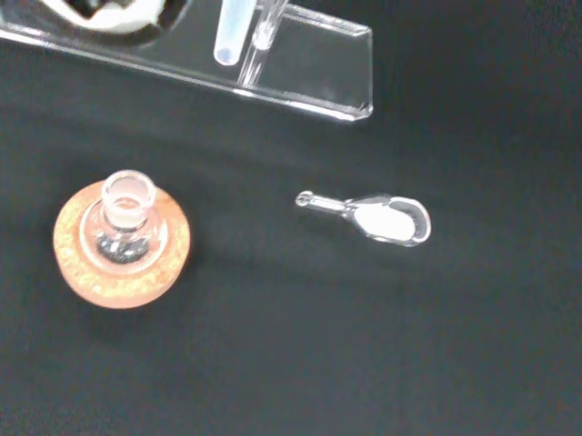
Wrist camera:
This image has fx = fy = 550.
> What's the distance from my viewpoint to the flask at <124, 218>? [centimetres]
approximately 30.2 centimetres
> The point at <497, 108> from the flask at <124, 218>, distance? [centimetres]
approximately 37.2 centimetres
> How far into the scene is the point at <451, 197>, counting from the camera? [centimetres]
approximately 46.6 centimetres
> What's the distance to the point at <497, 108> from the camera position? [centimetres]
approximately 52.2 centimetres
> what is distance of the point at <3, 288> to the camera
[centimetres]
approximately 33.8 centimetres
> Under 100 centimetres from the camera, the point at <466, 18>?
yes
